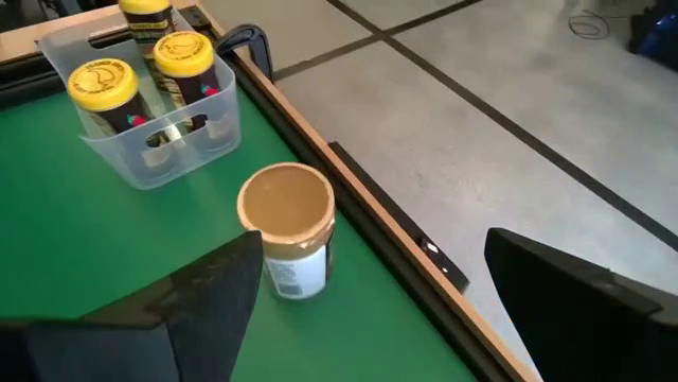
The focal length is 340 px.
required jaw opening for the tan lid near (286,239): 6 cm
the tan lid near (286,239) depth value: 19 cm
